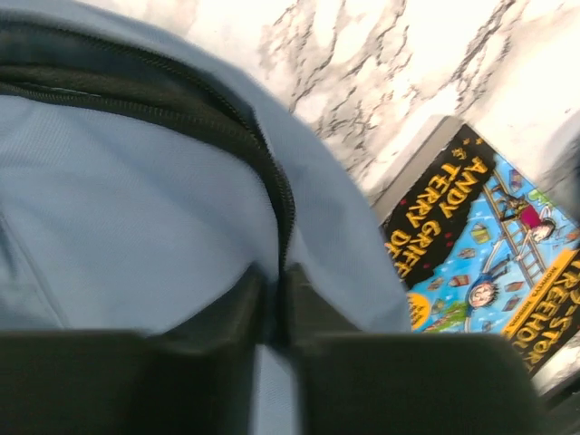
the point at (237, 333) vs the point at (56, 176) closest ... the point at (237, 333)
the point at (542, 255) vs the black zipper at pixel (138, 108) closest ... the black zipper at pixel (138, 108)
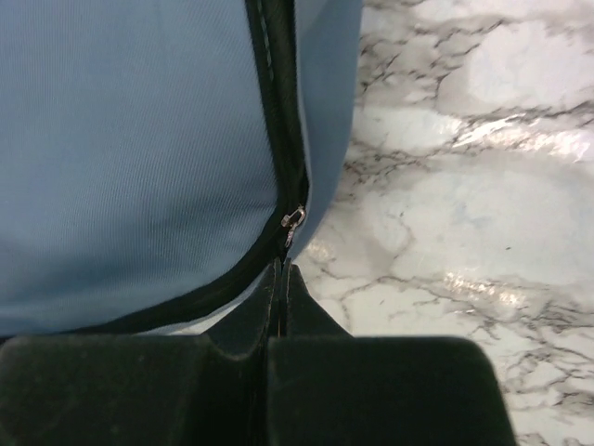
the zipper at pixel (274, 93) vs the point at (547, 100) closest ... the zipper at pixel (274, 93)
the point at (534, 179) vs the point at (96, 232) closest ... the point at (96, 232)
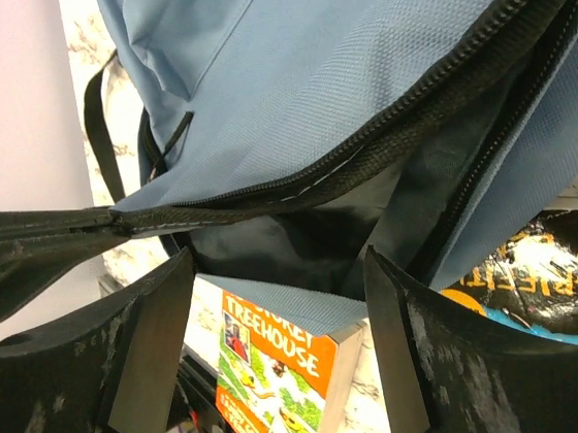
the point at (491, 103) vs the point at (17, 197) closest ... the point at (491, 103)
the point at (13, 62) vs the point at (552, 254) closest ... the point at (552, 254)
